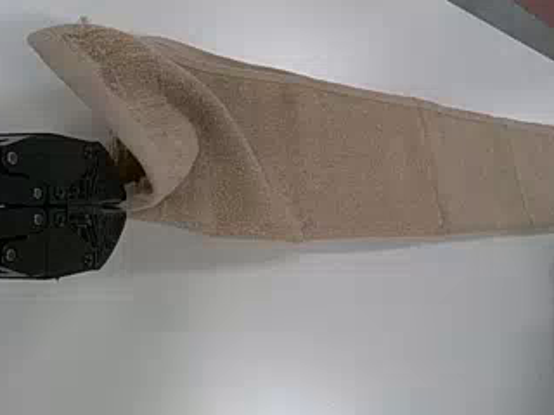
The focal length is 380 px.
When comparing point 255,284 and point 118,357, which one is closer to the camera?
point 118,357

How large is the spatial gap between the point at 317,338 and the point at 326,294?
0.139 ft

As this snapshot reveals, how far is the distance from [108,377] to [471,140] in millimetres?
516

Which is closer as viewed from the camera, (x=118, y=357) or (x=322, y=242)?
(x=118, y=357)

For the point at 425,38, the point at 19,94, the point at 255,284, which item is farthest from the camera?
the point at 425,38

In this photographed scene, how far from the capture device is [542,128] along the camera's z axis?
63.8 centimetres

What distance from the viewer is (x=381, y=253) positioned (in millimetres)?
427

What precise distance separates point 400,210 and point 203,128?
0.827 ft

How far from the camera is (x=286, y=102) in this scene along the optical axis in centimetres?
36.8

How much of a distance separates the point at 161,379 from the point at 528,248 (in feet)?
1.82

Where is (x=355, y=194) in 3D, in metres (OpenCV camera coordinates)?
(0.083, -0.014, 0.404)

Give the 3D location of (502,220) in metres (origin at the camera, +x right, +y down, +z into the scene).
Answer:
(0.312, 0.018, 0.538)

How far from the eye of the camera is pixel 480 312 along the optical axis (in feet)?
1.67

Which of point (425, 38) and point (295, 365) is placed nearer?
point (295, 365)

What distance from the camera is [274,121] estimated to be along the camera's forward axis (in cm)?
36.0

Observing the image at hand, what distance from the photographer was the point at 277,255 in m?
0.36

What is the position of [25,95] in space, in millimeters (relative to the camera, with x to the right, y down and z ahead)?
(-180, -80, 253)

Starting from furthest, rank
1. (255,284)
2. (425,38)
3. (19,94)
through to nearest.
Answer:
(425,38)
(255,284)
(19,94)

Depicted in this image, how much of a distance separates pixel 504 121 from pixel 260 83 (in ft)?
1.38

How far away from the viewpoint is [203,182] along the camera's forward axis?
30.3cm

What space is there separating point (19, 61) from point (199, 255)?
19.8 cm

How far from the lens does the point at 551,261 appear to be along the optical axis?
1.985 feet

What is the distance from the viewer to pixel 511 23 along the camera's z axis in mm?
2633
